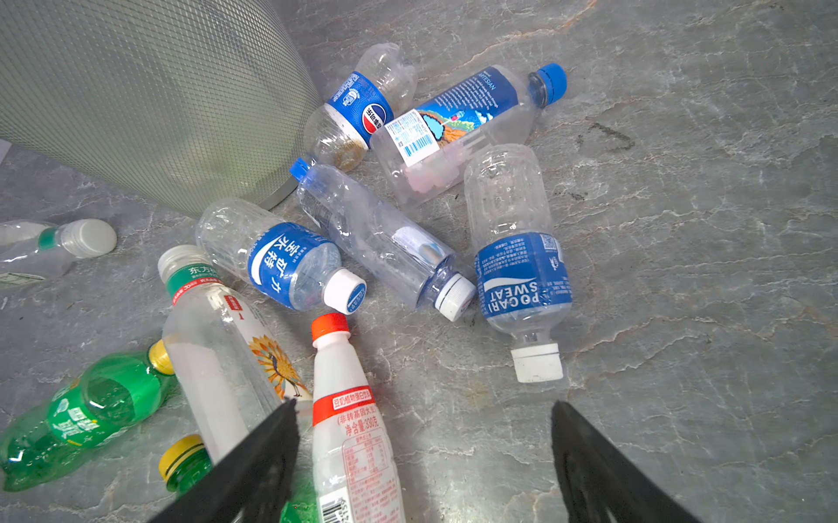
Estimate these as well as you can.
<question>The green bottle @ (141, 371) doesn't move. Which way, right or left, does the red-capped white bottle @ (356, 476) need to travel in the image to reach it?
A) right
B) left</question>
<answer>B) left</answer>
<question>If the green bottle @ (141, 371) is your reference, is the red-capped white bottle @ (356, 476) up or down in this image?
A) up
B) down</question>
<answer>B) down</answer>
